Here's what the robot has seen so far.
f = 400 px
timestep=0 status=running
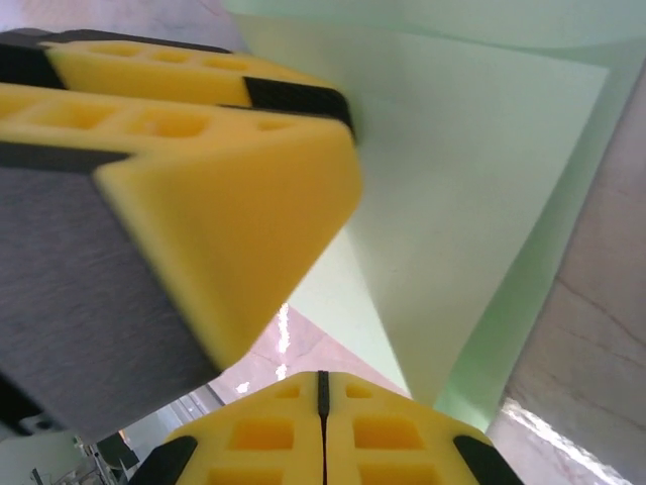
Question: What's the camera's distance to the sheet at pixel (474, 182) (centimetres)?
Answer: 7.5

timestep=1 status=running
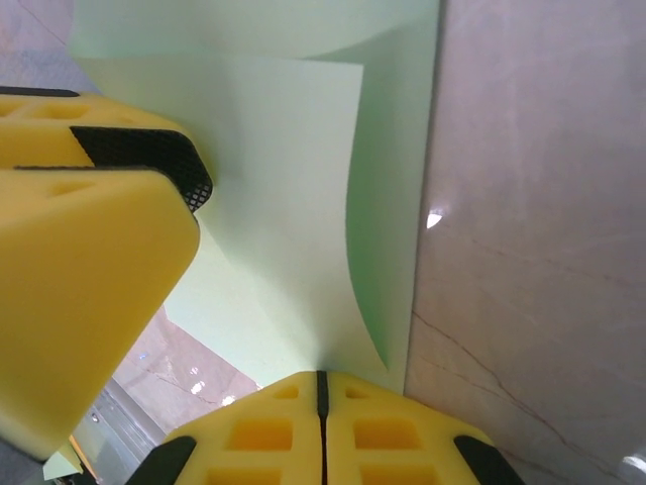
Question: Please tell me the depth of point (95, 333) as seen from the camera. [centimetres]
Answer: 5.5

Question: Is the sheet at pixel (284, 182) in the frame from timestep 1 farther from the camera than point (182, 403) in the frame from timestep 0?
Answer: No

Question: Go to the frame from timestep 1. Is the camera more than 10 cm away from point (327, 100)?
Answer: No

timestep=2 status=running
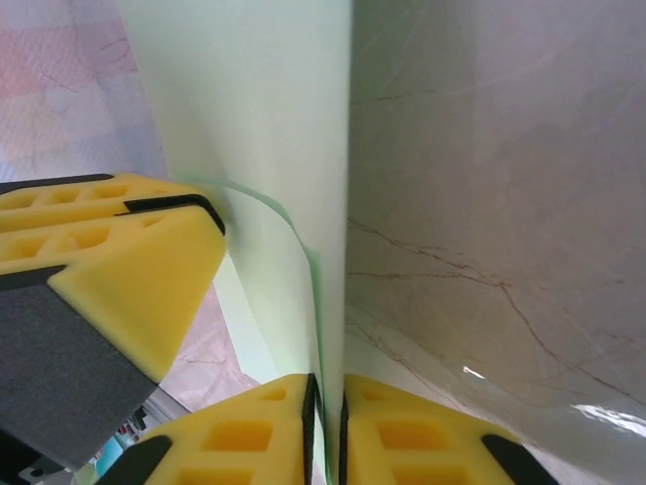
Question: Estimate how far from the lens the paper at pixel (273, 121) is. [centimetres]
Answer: 8.7

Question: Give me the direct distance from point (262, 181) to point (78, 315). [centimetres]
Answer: 5.0

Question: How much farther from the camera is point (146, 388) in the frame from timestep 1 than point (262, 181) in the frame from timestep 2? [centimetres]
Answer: 11.8

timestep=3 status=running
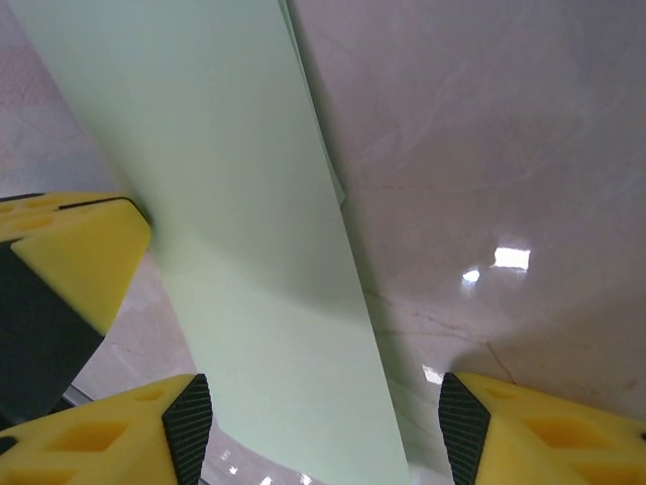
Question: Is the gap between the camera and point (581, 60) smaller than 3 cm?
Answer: No

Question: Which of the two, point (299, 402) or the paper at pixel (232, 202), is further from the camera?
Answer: point (299, 402)

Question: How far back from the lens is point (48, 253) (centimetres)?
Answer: 10.2

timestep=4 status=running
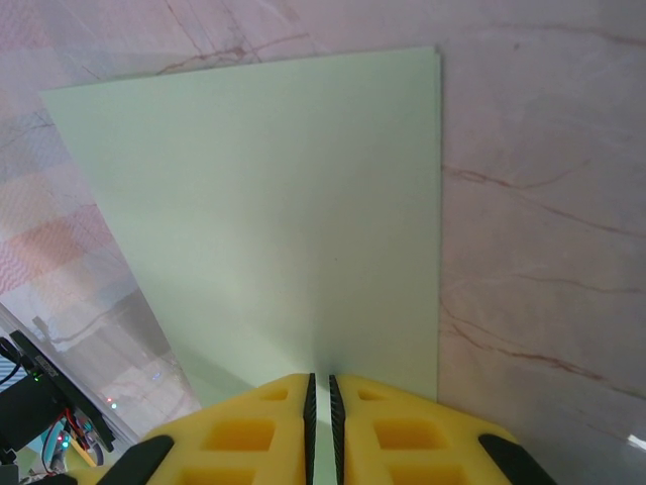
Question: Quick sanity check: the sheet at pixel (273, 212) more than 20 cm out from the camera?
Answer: No

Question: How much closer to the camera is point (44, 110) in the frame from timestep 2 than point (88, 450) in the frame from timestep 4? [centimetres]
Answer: 27.5

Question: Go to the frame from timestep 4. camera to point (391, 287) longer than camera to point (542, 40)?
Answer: Yes

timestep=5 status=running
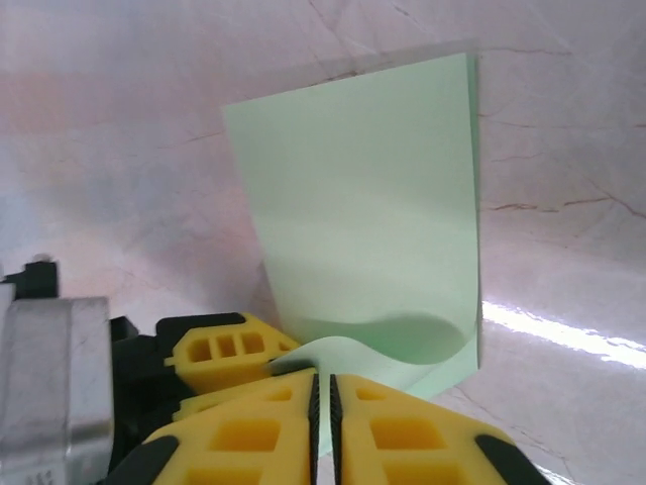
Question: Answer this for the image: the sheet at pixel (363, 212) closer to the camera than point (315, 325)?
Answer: Yes

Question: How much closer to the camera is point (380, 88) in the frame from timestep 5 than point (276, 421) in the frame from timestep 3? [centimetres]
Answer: 2.7

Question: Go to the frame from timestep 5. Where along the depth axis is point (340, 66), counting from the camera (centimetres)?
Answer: 13.3

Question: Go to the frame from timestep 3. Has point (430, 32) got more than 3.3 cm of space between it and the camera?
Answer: Yes

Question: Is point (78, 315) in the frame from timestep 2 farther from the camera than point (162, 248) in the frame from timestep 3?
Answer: No

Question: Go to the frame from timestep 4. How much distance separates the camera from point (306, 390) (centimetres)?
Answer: 8.0

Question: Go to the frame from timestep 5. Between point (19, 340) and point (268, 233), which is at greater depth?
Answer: point (268, 233)

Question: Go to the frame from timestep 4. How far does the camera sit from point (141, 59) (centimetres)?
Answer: 7.9

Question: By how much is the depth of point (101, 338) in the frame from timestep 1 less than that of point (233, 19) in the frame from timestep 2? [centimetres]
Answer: 2.5

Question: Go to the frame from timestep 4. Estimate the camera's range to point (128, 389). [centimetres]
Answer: 24.8

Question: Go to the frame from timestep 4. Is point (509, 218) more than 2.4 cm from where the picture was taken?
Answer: Yes

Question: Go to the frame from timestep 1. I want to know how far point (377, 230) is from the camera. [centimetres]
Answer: 6.5

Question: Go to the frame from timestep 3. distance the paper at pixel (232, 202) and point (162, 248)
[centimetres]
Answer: 5.0

